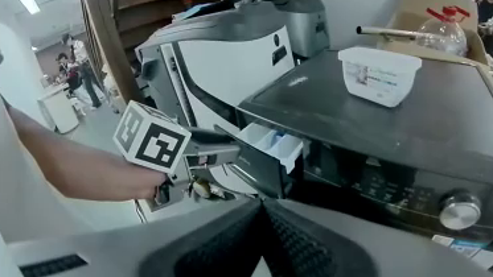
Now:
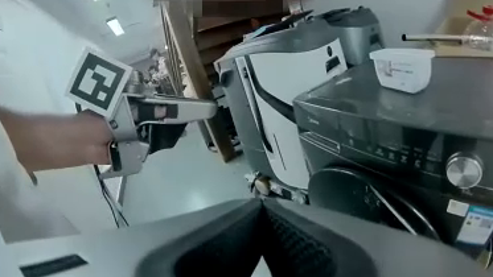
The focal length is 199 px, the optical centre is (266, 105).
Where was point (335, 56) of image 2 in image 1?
[282, 45]
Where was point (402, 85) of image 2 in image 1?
[379, 96]
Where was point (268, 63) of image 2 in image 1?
[203, 53]
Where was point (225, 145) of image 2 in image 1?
hidden
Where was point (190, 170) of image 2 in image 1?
hidden
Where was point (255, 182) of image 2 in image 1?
[193, 184]
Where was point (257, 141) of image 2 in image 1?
hidden
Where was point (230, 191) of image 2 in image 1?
hidden
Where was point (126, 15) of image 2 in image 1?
out of view
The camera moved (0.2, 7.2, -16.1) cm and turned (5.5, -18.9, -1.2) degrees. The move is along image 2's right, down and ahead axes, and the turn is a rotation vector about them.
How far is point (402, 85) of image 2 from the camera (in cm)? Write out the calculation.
In image 1: (379, 96)
Lens distortion: too large to triangulate
Depth by eye ≈ 44.8 cm
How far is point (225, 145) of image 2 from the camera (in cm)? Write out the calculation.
In image 1: hidden, so can't triangulate
Depth by eye ≈ 202.6 cm
